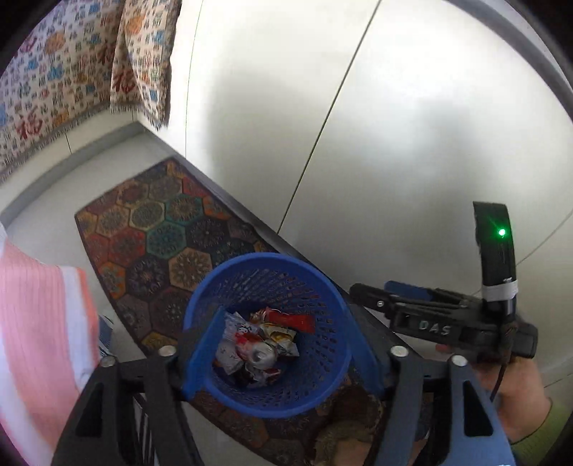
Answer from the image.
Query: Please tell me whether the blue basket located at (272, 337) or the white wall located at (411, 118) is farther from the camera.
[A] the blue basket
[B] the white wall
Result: [A]
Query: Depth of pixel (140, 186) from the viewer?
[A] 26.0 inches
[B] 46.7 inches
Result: [A]
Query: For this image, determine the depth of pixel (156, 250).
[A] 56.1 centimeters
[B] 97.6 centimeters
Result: [A]
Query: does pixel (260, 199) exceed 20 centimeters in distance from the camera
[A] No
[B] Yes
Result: [B]
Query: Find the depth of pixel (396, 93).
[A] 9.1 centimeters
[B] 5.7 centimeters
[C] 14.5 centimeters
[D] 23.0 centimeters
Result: [D]
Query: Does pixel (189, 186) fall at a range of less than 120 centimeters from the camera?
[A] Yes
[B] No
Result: [A]
